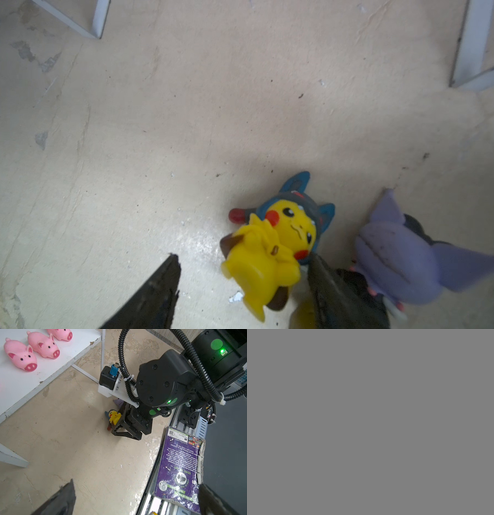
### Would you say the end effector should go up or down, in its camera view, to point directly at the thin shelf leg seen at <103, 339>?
Up.

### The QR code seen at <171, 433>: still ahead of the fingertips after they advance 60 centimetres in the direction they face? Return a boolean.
False

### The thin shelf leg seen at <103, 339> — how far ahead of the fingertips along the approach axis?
28.1 centimetres.

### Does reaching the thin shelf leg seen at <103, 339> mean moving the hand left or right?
Left.

